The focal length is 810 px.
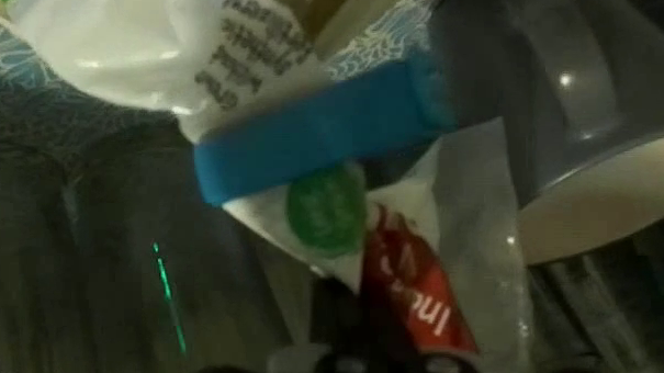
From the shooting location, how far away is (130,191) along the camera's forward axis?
0.332 m

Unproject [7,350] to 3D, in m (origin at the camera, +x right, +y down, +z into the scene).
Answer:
(-0.125, 0.063, 0.293)

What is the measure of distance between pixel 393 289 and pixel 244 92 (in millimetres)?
46

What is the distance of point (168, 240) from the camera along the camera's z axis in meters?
0.320

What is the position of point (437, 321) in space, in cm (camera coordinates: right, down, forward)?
(1.9, 2.5, 15.2)

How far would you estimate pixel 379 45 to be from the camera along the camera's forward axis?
35.4 centimetres

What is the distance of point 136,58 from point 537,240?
22.9 centimetres

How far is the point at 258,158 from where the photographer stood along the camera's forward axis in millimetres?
142

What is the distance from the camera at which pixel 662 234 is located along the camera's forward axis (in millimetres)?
488

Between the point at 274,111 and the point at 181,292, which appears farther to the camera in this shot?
the point at 181,292

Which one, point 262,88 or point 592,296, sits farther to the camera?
point 592,296

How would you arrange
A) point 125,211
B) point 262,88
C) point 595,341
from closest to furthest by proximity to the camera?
point 262,88 → point 125,211 → point 595,341

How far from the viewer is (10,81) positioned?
0.285 metres

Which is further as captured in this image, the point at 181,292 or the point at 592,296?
the point at 592,296

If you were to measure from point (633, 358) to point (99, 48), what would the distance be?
1.225ft

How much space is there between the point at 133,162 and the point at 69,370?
93 mm

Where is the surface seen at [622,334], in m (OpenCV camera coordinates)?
(0.147, 0.077, 0.440)

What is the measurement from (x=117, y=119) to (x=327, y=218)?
20.3 cm

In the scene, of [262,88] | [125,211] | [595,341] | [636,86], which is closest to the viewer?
[262,88]

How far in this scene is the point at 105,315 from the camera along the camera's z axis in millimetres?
307

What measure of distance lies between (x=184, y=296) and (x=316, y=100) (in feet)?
0.610

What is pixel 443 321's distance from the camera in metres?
0.152

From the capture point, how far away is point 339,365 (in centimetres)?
12.7
